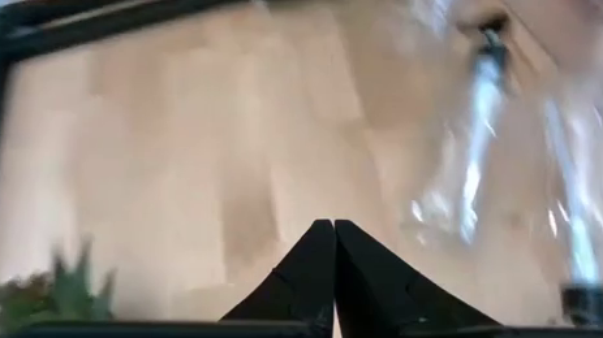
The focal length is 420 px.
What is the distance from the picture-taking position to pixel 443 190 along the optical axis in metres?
0.35

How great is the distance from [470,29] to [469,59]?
36mm

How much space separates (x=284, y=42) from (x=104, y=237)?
0.861ft

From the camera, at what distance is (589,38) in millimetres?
378

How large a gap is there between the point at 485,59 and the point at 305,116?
16.9 cm

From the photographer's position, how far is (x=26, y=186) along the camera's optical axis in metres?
0.42

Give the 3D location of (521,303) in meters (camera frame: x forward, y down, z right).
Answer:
(0.303, 0.097, 0.158)

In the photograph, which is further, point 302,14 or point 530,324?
point 302,14

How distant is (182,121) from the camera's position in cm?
42.2

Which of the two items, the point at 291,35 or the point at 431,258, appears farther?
the point at 291,35

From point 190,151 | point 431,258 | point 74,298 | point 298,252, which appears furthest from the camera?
point 190,151

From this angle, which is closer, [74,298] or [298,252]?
[298,252]

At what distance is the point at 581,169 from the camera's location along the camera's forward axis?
0.33m

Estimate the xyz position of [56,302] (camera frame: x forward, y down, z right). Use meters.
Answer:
(0.255, 0.082, -0.151)

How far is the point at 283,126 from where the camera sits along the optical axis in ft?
1.31

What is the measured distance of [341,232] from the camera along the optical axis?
0.10m

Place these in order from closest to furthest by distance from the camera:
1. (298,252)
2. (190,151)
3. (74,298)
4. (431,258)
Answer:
1. (298,252)
2. (74,298)
3. (431,258)
4. (190,151)

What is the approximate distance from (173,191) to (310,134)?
13.7 cm

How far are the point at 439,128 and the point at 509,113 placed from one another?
6.0 centimetres

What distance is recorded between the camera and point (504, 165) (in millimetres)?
348

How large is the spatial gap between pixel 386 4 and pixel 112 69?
31.0cm

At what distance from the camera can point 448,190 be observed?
1.135 ft

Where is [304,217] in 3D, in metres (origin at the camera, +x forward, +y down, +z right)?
(0.356, 0.041, 0.002)
